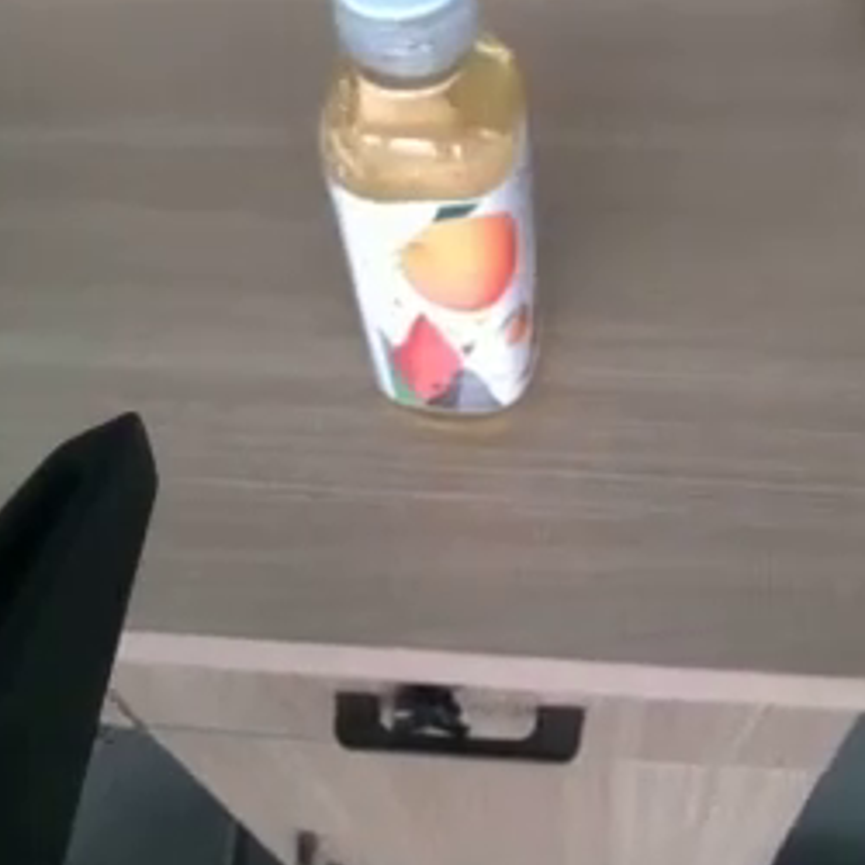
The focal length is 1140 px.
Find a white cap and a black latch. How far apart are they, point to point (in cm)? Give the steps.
White cap: pixel (406, 5), depth ≈ 30.7 cm
Black latch: pixel (406, 717), depth ≈ 47.5 cm
Offset across the image ≈ 22.5 cm
Depth offset = 47.5 − 30.7 = 16.8 cm
Total distance = √(offset across the image² + depth offset²) = √(22.5² + 16.8²) = 28.1 cm
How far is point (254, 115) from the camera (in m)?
0.562
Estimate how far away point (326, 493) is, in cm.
44.7
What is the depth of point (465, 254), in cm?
36.6
